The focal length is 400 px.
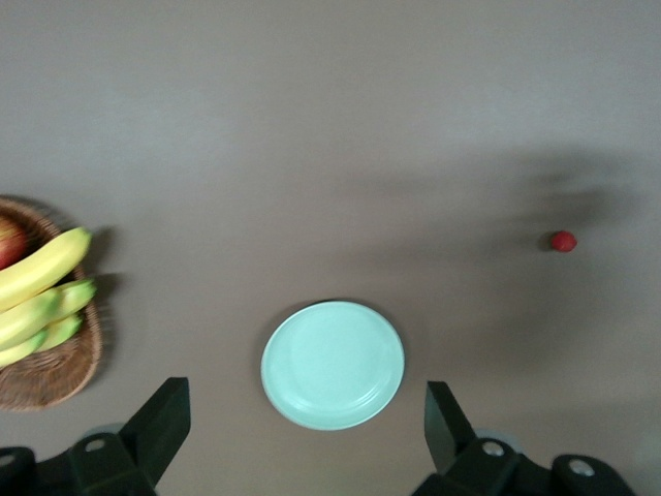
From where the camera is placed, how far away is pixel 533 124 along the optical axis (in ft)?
1.759

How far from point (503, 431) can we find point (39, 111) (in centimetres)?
79.1

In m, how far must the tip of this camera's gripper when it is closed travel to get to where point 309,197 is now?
0.387

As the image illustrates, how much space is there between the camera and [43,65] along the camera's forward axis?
0.458 meters

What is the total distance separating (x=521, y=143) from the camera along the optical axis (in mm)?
540

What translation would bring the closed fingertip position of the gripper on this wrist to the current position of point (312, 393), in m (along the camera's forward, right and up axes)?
(0.423, -0.021, -0.144)

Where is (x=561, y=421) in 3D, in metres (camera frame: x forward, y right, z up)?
(0.650, 0.373, -0.276)

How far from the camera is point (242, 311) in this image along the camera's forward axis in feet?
1.815

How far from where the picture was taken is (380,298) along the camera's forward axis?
0.569m

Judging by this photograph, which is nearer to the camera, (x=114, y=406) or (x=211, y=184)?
(x=211, y=184)

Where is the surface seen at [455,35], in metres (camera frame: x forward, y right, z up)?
(0.499, 0.153, 0.272)

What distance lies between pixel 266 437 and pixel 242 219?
0.334 meters

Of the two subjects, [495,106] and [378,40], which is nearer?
[378,40]

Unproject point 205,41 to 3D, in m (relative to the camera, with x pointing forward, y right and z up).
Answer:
(0.470, -0.152, 0.249)

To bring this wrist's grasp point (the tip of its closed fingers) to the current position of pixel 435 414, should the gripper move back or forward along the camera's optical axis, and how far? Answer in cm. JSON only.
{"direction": "back", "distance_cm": 2.8}

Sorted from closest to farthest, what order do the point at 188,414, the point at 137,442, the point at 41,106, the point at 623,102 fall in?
the point at 137,442
the point at 188,414
the point at 41,106
the point at 623,102

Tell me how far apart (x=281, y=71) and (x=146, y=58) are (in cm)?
15.8

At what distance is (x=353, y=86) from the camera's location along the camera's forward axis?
500mm

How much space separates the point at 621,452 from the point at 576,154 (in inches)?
20.31

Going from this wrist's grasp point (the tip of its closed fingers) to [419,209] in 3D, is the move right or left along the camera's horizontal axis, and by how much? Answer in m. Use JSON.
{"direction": "right", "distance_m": 0.128}

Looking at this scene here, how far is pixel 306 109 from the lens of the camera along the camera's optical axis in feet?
1.642

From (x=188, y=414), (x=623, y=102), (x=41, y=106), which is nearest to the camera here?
(x=188, y=414)

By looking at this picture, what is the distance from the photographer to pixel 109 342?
0.544m

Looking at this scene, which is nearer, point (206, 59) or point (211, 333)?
point (206, 59)

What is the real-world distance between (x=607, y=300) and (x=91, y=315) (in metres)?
0.738

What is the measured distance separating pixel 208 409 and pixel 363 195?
38.1 cm

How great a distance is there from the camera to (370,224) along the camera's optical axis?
0.543m
